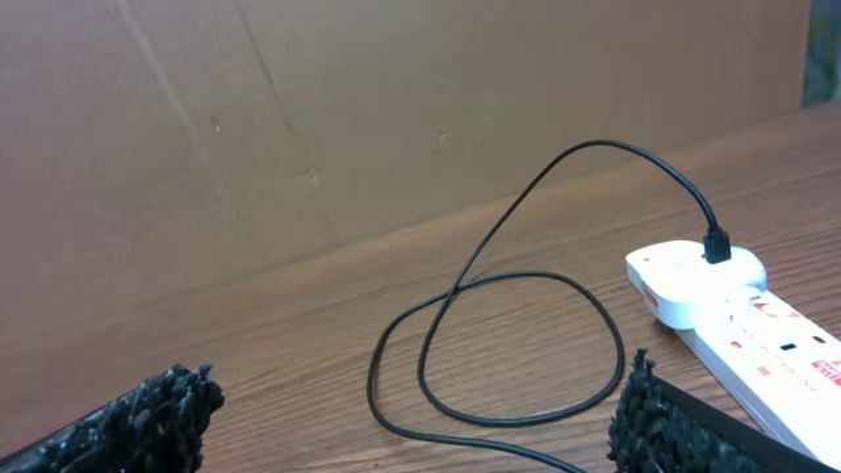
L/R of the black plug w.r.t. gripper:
right
